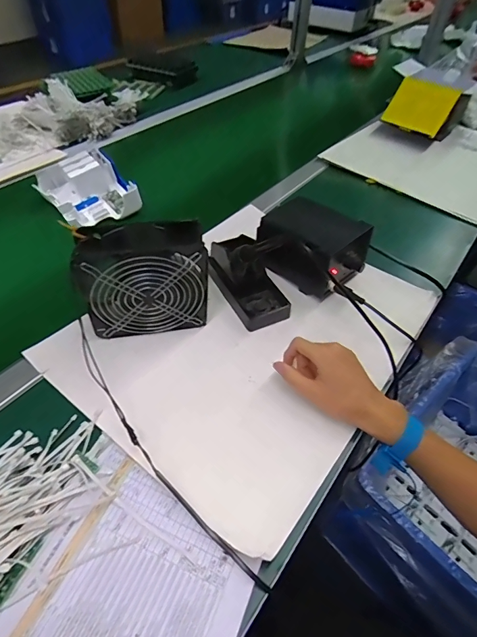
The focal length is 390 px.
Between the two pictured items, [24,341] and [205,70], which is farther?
[205,70]

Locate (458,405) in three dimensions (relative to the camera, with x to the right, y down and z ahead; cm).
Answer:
(46.6, 18.4, 81.7)

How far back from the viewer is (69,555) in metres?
0.355

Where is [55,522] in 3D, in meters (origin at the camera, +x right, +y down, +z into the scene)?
(-0.171, 0.191, 0.361)

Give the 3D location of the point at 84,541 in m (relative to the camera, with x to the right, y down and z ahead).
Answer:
(-0.145, 0.210, 0.362)

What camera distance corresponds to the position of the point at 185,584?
0.348 m

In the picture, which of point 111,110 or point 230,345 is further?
point 111,110

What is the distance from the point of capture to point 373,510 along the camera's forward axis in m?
0.572

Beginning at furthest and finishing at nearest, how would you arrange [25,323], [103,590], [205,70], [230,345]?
1. [205,70]
2. [25,323]
3. [230,345]
4. [103,590]

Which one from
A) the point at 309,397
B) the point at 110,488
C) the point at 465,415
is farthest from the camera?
the point at 465,415

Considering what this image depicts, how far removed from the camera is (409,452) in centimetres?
43.0

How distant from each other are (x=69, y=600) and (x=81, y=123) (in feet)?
2.909

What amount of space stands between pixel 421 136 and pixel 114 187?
683mm

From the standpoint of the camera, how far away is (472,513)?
419 mm

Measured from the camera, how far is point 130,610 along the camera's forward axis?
334 mm

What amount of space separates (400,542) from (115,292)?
1.678 ft

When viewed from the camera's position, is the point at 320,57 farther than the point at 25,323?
Yes

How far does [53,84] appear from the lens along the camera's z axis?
0.925 meters

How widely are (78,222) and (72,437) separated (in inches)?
14.89

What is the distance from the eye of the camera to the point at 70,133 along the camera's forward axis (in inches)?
33.90

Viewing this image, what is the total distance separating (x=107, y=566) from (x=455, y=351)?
2.187 ft

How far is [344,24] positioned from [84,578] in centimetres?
184.6

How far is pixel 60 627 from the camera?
0.323m
